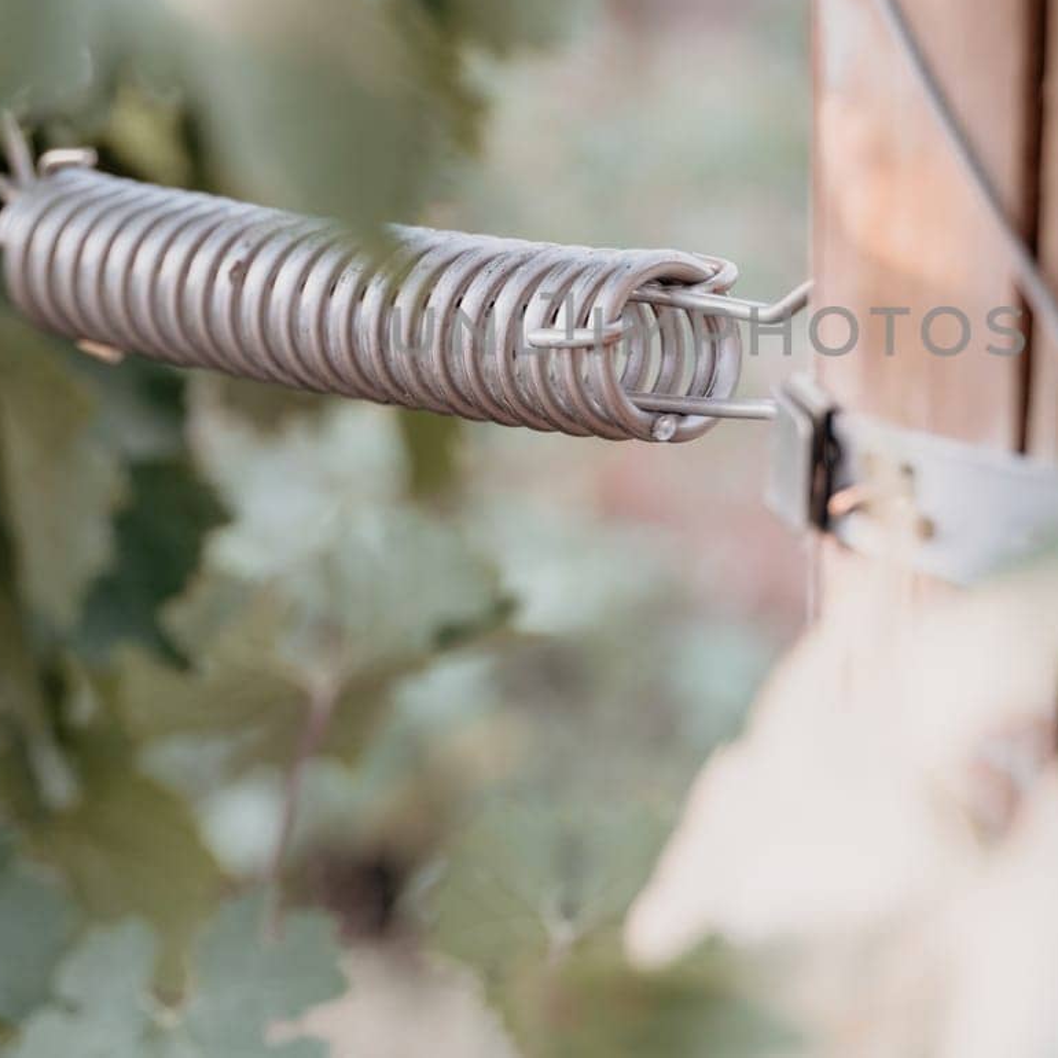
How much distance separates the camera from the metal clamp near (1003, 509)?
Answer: In this image, the depth of the metal clamp near (1003, 509) is roughly 16.4 in.
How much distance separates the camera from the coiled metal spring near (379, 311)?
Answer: In this image, the depth of the coiled metal spring near (379, 311) is roughly 19.3 in.
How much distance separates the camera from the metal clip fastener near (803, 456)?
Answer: In this image, the depth of the metal clip fastener near (803, 456) is roughly 18.0 in.
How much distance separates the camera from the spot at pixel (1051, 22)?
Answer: In this image, the depth of the spot at pixel (1051, 22) is roughly 16.0 in.
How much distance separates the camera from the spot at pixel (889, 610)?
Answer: In this image, the depth of the spot at pixel (889, 610) is roughly 17.5 in.
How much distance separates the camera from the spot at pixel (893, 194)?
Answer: In this image, the depth of the spot at pixel (893, 194) is roughly 17.0 in.
